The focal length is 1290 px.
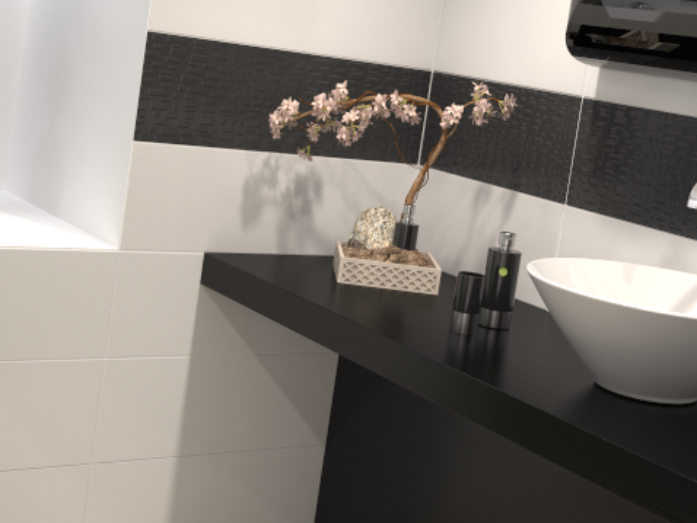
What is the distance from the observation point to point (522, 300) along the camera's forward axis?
340cm

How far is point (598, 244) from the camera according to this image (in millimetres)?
3167

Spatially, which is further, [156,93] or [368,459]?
[368,459]

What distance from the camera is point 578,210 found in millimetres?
3229

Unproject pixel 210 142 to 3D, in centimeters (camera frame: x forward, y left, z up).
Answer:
(341, 36, 31)

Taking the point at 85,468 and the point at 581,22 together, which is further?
the point at 85,468

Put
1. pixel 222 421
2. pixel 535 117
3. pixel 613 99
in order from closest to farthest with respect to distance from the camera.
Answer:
pixel 613 99
pixel 535 117
pixel 222 421

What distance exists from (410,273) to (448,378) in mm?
748

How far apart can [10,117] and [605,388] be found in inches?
86.5

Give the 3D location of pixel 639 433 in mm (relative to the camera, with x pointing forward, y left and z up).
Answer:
(2291, -518, -307)

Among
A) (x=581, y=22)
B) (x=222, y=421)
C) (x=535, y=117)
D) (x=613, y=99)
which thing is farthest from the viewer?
(x=222, y=421)

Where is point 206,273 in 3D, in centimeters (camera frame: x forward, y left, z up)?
(346, 37, -3)

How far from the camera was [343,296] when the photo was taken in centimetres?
314

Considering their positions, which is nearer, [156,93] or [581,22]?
[581,22]

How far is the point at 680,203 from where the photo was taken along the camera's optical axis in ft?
9.66

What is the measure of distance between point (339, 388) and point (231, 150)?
2.59ft

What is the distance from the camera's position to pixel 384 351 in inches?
109

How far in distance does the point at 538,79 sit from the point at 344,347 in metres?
0.96

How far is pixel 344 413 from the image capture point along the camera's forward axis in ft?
12.3

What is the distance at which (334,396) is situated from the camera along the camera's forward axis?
12.5 ft

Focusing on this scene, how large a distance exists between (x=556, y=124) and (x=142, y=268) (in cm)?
113

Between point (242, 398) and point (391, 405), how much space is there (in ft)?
1.36

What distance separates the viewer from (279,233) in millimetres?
3584
